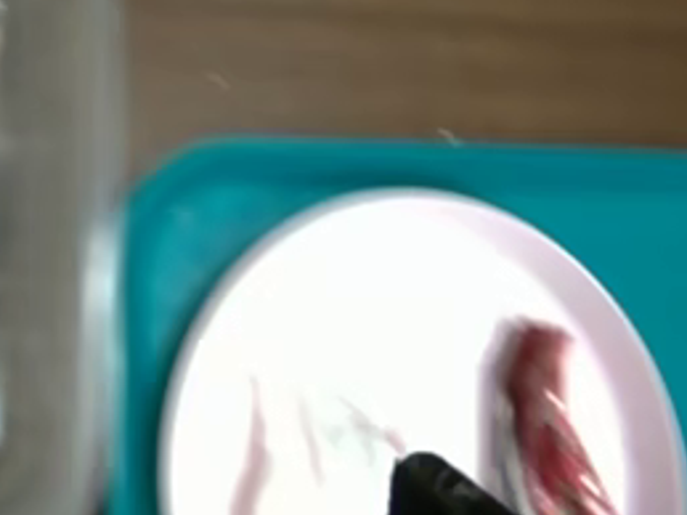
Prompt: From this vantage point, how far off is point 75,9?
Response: roughly 0.191 metres

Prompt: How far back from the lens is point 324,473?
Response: roughly 0.300 metres

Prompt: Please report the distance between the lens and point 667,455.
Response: roughly 0.336 metres

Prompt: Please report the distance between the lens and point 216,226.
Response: roughly 0.305 metres

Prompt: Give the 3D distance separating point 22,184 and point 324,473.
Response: roughly 0.141 metres

